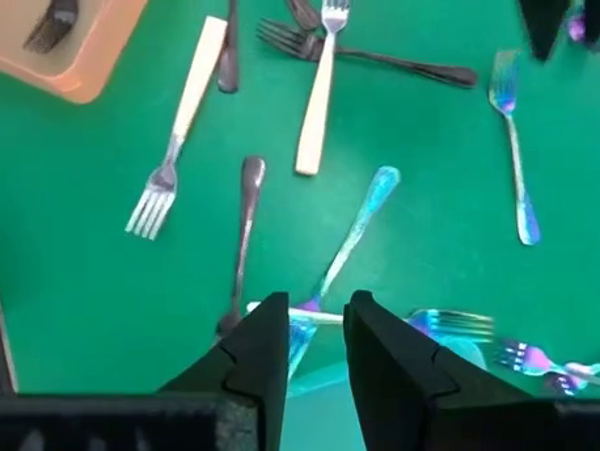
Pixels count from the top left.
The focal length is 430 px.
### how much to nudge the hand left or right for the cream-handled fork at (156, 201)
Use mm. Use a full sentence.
The left-right offset of the cream-handled fork at (156, 201) with respect to the end effector is 111 millimeters left.

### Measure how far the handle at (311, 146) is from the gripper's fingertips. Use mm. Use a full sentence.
The distance from the fingertips to the handle at (311, 146) is 281 millimeters.

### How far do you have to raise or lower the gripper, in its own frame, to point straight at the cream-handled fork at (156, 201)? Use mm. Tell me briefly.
Move 42 millimeters down.

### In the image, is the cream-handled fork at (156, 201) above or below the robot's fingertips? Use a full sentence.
The cream-handled fork at (156, 201) appears above the robot's fingertips in the image.

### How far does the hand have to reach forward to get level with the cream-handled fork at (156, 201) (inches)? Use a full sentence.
The approach depth from the fingertips to the cream-handled fork at (156, 201) is about 10 inches.

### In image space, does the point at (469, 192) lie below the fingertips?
No.

